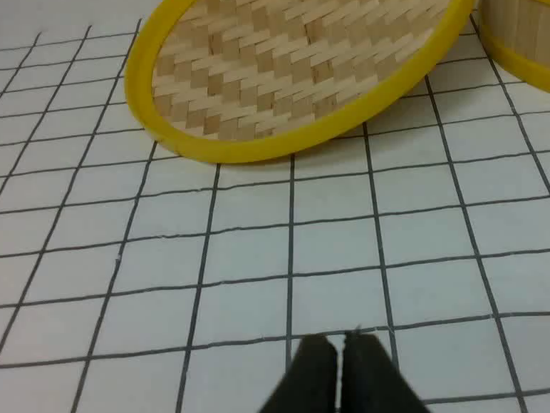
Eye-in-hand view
the surface at (250,148) depth beyond the surface at (268,296) - 7.0 cm
proximity winner the surface at (355,46) vs the surface at (102,14) - The surface at (355,46)
measured depth of the surface at (71,308) - 33.6 cm
the surface at (293,224) z-depth - 35.7 cm
the surface at (268,296) distance from the surface at (355,46) - 20.4 cm
